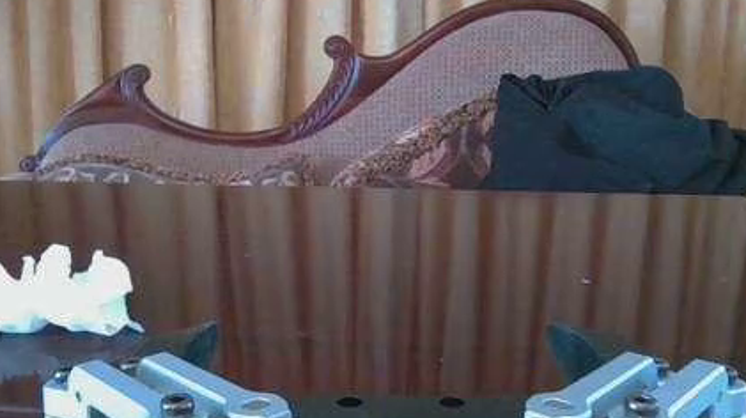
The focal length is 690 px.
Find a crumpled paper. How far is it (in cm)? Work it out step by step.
Position in the image: (52, 294)
Edge pixels: (56, 324), (57, 244)
Apparent size = √((57 - 56)² + (324 - 244)²) = 80 px
Actual size ≈ 4.4 cm
Distance from the camera = focal length × actual size / apparent size = 690 × 4.4 / 80 = 38.0 cm
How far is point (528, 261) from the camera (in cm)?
47.4
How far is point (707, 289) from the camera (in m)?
0.423
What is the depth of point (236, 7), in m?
2.358
